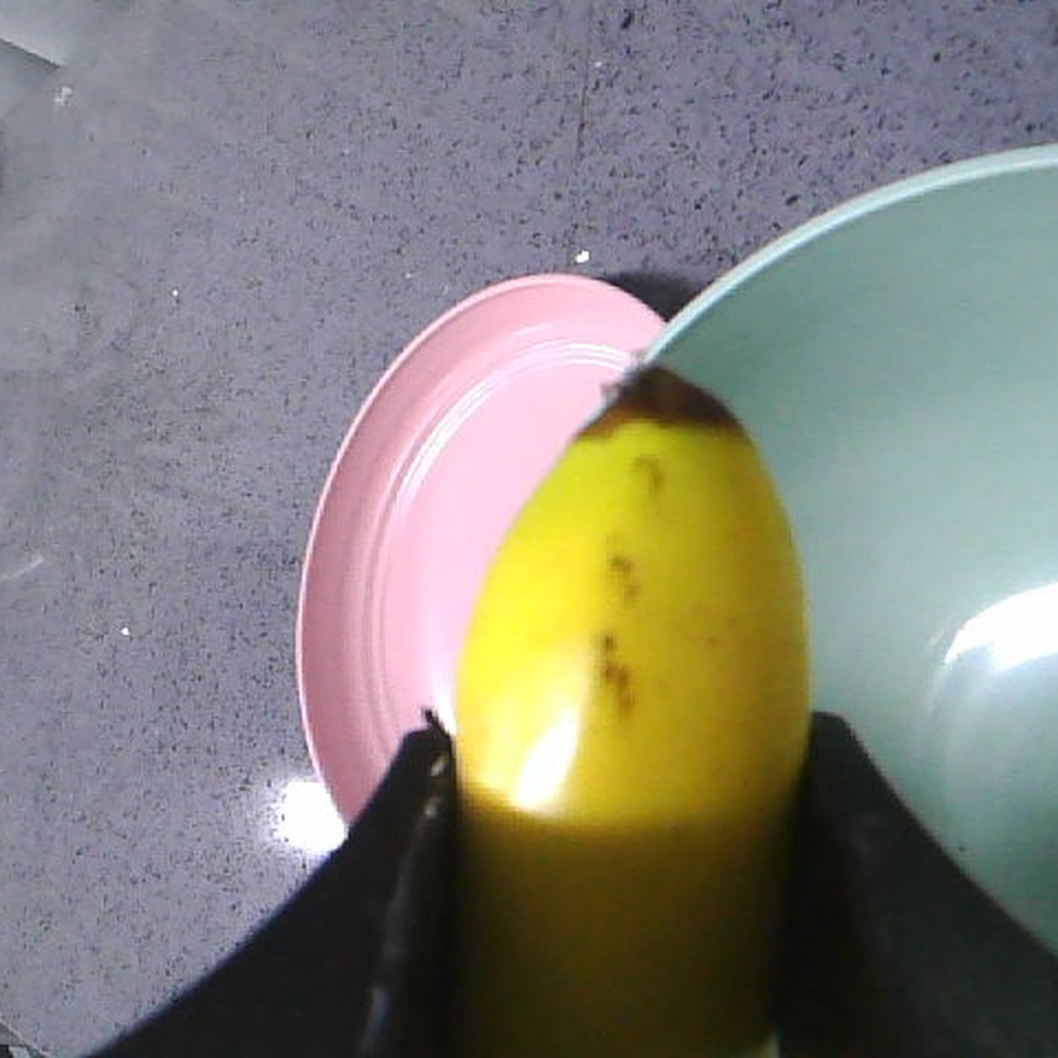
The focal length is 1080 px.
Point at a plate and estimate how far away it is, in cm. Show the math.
Pixel: (417, 549)
Opposite edges: (307, 740), (562, 277)
Size in the image = √((562 - 307)² + (740 - 277)²) = 529 px
Physical size ≈ 18.7 cm
Depth = focal length · physical size / size in the image = 1080 · 18.7 / 529 = 38.2 cm
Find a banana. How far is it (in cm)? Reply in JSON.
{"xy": [640, 640], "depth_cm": 8.8}
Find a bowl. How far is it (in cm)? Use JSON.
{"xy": [1054, 549], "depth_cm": 22.6}
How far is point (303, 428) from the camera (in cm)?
49.6
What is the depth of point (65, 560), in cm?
66.1
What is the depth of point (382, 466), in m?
0.415
